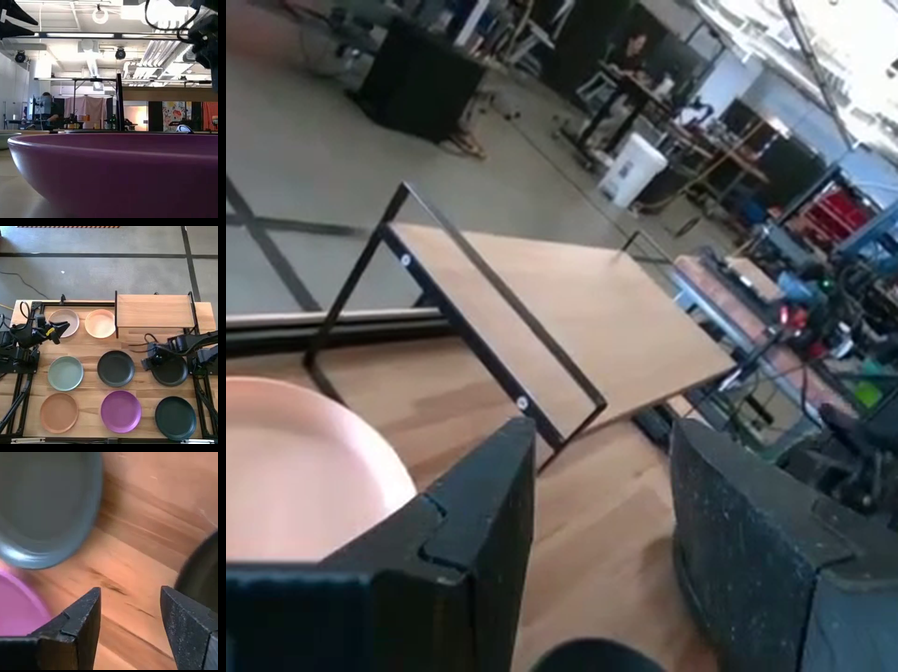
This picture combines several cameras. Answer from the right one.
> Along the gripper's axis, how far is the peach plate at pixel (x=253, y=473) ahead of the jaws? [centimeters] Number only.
23
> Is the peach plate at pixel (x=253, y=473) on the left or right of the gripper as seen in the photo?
left
